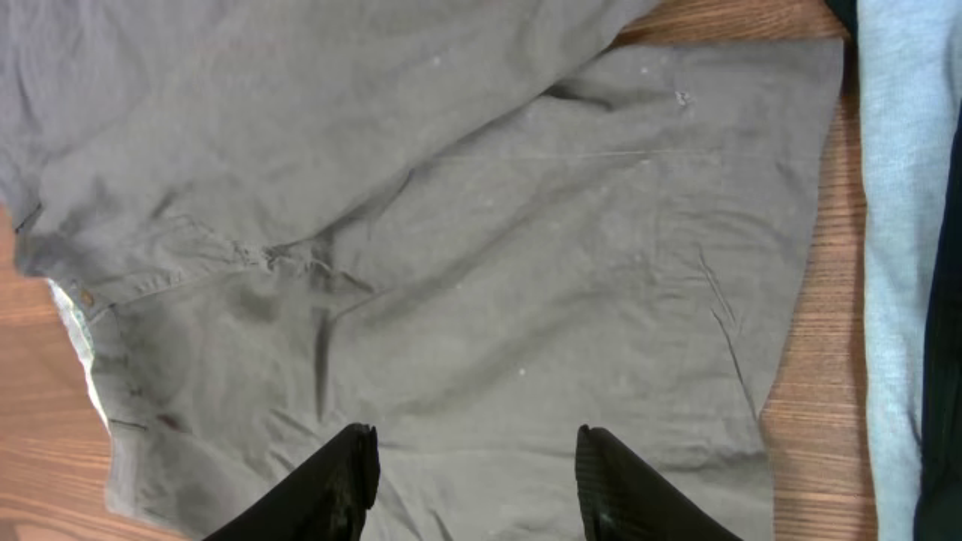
- lateral correction for the pale blue-grey garment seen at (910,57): 15.4 cm right.
- gripper-frame vertical shift to the pale blue-grey garment: 6.8 cm up.
- the pale blue-grey garment depth estimate: 17.3 cm.
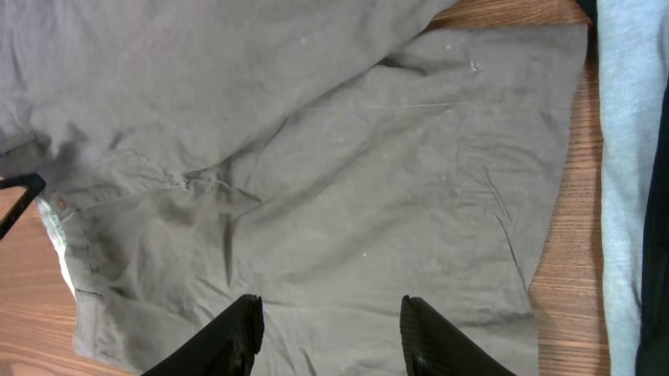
- lateral correction for the pale blue-grey garment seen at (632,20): 15.2 cm right.
- gripper-frame vertical shift to the pale blue-grey garment: 7.7 cm up.
- the pale blue-grey garment depth estimate: 17.0 cm.
